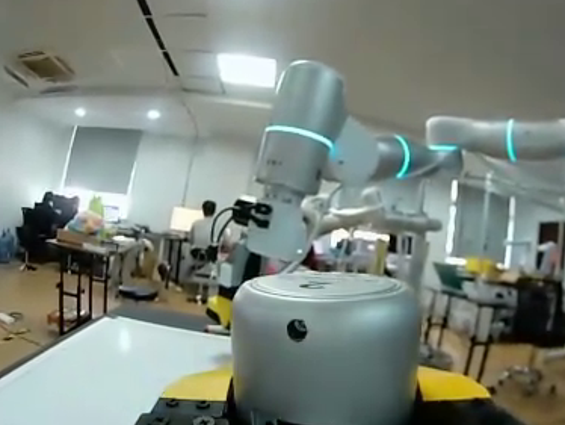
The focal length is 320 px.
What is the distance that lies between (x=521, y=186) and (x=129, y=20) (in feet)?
18.898

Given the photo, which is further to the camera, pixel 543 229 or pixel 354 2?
pixel 543 229

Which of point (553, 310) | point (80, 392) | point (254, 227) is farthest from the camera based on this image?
point (553, 310)

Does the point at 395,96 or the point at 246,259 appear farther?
the point at 395,96

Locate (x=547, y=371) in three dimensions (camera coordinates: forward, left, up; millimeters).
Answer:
(1965, -2456, -1495)

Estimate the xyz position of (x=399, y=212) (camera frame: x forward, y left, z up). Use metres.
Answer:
(1.918, -0.732, 0.005)

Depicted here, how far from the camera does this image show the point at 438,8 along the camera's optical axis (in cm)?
170.6

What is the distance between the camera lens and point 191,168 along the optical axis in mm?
4941

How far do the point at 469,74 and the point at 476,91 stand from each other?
32.0 centimetres

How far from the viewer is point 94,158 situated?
4702 millimetres

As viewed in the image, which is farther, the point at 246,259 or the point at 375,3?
the point at 375,3

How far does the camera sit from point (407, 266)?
2233mm

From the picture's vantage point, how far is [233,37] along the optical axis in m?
2.573

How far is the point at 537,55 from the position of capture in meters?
1.711

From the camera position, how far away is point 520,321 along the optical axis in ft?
6.427

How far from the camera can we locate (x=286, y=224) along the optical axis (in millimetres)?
445

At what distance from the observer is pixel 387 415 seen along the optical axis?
0.215ft

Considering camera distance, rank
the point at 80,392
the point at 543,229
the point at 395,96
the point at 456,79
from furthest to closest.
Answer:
the point at 543,229 → the point at 395,96 → the point at 456,79 → the point at 80,392

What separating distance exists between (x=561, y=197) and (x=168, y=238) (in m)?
6.353

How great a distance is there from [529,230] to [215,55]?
516.2 cm

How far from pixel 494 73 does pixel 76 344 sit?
317.6 cm

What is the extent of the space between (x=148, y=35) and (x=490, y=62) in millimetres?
3080

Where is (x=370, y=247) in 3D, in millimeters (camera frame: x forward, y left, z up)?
(4919, -1395, -549)
